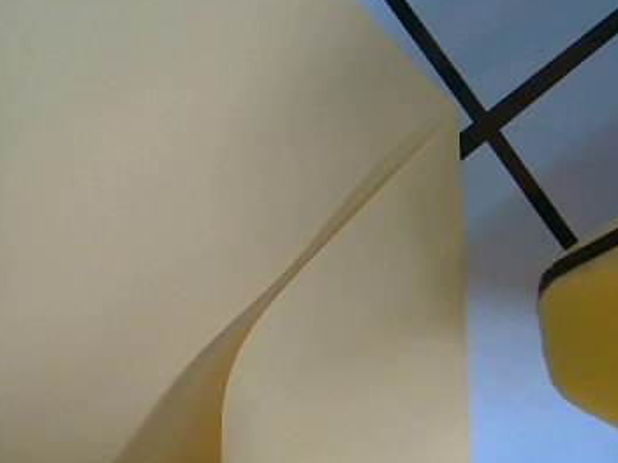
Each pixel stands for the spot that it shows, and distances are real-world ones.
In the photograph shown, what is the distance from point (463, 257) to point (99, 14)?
0.072m

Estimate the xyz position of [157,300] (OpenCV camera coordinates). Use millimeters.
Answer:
(-22, 10, 98)

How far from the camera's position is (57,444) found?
8.8cm

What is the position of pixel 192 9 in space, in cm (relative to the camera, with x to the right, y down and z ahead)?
(-1.9, -3.6, 11.3)

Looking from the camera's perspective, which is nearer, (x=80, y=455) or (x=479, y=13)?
(x=80, y=455)

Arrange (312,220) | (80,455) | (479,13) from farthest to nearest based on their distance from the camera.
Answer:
(479,13)
(312,220)
(80,455)

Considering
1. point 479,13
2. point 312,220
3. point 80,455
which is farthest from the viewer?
point 479,13

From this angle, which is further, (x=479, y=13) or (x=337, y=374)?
(x=479, y=13)

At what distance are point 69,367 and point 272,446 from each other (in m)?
0.031

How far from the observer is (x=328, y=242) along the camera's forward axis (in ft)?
0.368

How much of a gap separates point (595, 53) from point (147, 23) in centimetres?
9.1

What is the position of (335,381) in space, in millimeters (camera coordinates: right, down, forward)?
(4, 23, 107)

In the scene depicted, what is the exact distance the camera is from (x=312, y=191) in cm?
11.4

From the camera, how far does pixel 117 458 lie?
0.090 meters

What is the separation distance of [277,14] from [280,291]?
4.7 cm

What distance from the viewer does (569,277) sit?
0.292ft

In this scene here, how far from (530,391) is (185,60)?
80mm

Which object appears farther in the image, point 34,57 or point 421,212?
point 421,212

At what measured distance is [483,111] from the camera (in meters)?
0.133

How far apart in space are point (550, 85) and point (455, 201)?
0.035m

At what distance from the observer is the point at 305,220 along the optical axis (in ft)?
0.367

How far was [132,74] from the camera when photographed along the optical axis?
106 millimetres

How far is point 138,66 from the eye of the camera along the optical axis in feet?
0.349
